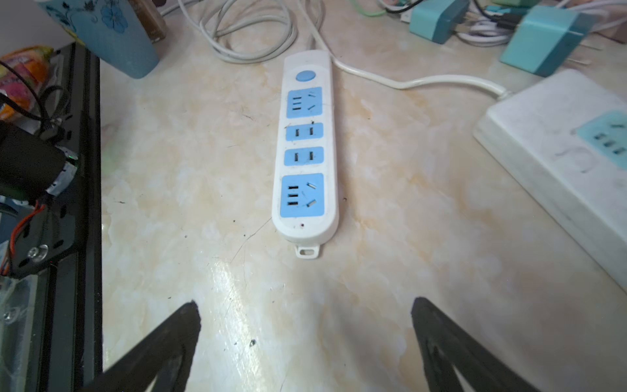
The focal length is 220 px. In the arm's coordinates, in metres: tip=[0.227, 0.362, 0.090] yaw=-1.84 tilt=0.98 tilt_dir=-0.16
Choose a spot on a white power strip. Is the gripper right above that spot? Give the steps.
White power strip: pixel (554, 132)
Where the gripper would land: (319, 312)
Gap right in the image ≈ 0.174 m
Gap up in the image ≈ 0.103 m
Image right, in the arm's axes = (cos(yaw), sin(yaw)) = (cos(-1.84), sin(-1.84)) = (-0.266, -0.964)
Image up, in the arm's axes = (-sin(yaw), cos(yaw)) = (0.964, -0.266)
Move = gap right · image right + gap up · image up = 0.174 · (-0.266, -0.964) + 0.103 · (0.964, -0.266) = (0.053, -0.195) m
Target = tip + move = (0.227, 0.362) + (0.053, -0.195) = (0.280, 0.167) m
Distance to move = √(0.053² + (-0.195)²) = 0.202 m
Lined up (within 0.02 m)? 0.202 ≥ 0.02, so no
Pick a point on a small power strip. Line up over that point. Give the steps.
Small power strip: pixel (305, 215)
Where the gripper would land: (319, 312)
Gap right in the image ≈ -0.005 m
Gap up in the image ≈ 0.060 m
Image right, in the arm's axes = (cos(yaw), sin(yaw)) = (cos(-1.84), sin(-1.84)) = (-0.266, -0.964)
Image up, in the arm's axes = (-sin(yaw), cos(yaw)) = (0.964, -0.266)
Move = gap right · image right + gap up · image up = -0.005 · (-0.266, -0.964) + 0.060 · (0.964, -0.266) = (0.059, -0.011) m
Target = tip + move = (0.227, 0.362) + (0.059, -0.011) = (0.286, 0.351) m
Distance to move = √(0.059² + (-0.011)²) = 0.060 m
Already lined up (within 0.02 m)? 0.060 ≥ 0.02, so no
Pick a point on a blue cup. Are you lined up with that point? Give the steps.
Blue cup: pixel (103, 23)
Where the gripper would land: (319, 312)
Gap right in the image ≈ -0.234 m
Gap up in the image ≈ 0.280 m
Image right, in the arm's axes = (cos(yaw), sin(yaw)) = (cos(-1.84), sin(-1.84)) = (-0.266, -0.964)
Image up, in the arm's axes = (-sin(yaw), cos(yaw)) = (0.964, -0.266)
Move = gap right · image right + gap up · image up = -0.234 · (-0.266, -0.964) + 0.280 · (0.964, -0.266) = (0.332, 0.151) m
Target = tip + move = (0.227, 0.362) + (0.332, 0.151) = (0.559, 0.513) m
Distance to move = √(0.332² + 0.151²) = 0.365 m
Lined up (within 0.02 m)? 0.365 ≥ 0.02, so no
